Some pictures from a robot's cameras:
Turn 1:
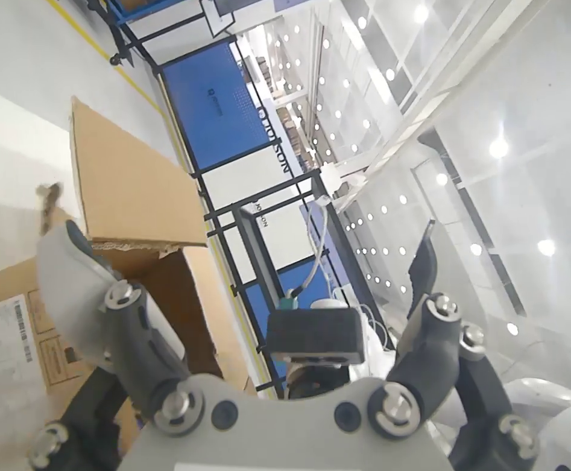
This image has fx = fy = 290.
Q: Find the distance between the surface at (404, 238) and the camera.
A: Around 6.54 metres
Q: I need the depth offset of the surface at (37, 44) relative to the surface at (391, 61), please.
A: Around -4.98 metres
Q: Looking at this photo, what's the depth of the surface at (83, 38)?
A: Around 2.01 metres
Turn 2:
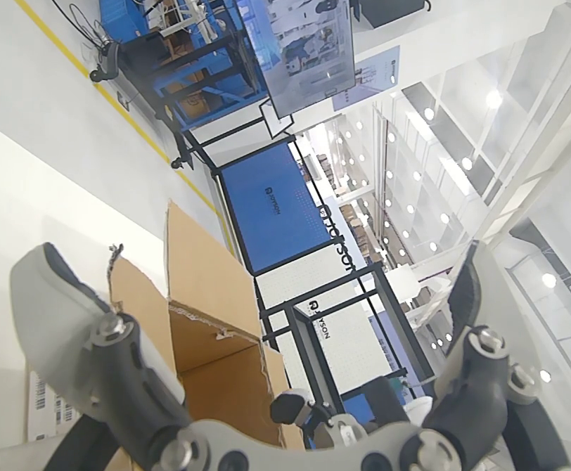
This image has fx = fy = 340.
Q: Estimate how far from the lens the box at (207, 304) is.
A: Around 0.43 metres
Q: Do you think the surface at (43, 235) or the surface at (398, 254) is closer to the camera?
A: The surface at (43, 235)
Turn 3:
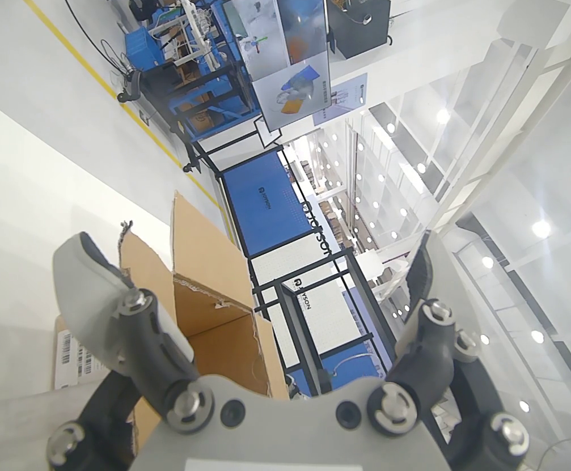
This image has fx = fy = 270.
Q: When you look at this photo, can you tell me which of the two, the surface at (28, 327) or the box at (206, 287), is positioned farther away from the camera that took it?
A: The box at (206, 287)
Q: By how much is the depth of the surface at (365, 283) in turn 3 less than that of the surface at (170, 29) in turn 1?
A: 1.69 metres
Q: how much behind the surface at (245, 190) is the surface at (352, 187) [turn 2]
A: Around 3.67 metres
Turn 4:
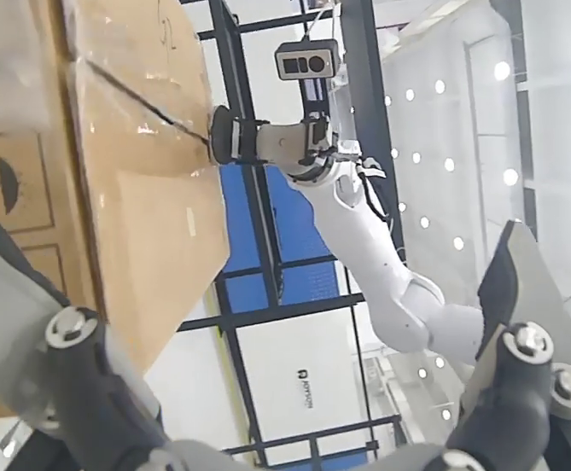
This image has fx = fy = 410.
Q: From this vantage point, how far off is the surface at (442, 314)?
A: Around 0.63 metres
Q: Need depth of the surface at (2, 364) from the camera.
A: Around 0.08 metres
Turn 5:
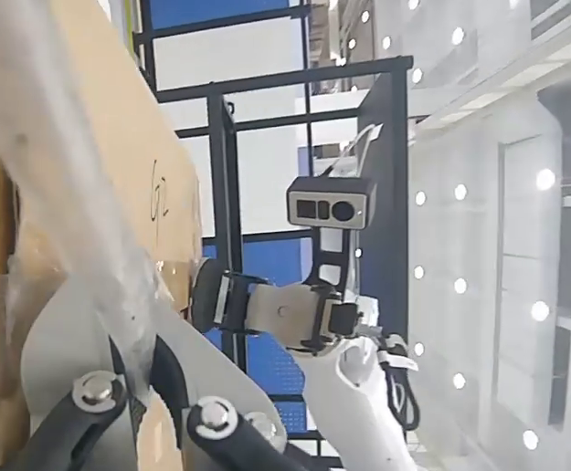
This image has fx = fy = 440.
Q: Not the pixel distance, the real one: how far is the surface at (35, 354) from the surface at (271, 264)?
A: Around 3.06 metres
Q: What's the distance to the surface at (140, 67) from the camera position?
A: Around 3.07 metres
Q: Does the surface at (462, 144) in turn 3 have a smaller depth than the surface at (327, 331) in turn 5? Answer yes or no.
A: No
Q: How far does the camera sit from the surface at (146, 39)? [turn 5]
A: Around 3.06 metres
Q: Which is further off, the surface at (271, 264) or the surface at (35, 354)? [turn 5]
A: The surface at (271, 264)
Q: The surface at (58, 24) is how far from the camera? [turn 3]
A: Around 1.66 metres
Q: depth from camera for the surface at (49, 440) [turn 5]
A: Around 0.07 metres
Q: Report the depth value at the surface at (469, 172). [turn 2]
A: Around 7.71 metres
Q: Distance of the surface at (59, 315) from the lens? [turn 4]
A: Around 0.08 metres
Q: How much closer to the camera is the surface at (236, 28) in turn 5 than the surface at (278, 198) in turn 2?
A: 0.86 metres
